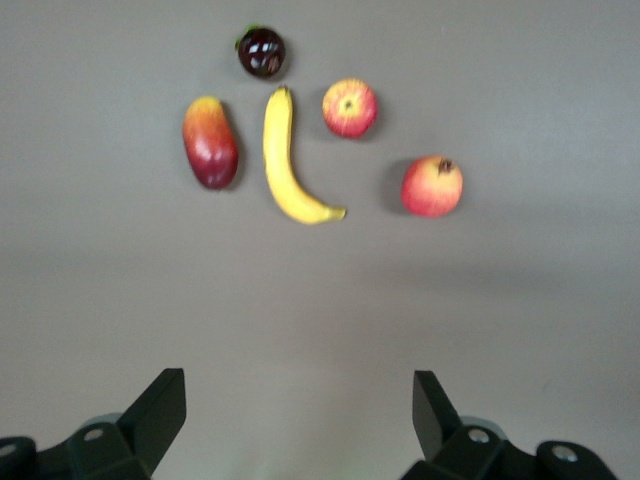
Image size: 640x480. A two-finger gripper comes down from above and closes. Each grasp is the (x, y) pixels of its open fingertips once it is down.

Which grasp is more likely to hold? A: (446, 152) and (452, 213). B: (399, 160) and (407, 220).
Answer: A

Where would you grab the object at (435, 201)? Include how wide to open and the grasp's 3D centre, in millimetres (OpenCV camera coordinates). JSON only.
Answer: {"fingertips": [[417, 220], [442, 153]], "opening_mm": 90, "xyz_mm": [138, -73, 502]}

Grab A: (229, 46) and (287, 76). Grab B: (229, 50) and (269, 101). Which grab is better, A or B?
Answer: A

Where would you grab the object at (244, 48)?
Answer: [[240, 76], [288, 34]]

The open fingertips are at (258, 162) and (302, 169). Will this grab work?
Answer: Yes

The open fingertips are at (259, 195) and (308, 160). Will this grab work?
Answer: Yes

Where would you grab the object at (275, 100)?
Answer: [[262, 179], [300, 160]]

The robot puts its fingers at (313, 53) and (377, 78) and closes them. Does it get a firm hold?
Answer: No

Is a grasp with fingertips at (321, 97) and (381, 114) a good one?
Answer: Yes

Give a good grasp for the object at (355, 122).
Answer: [[315, 109], [384, 113]]

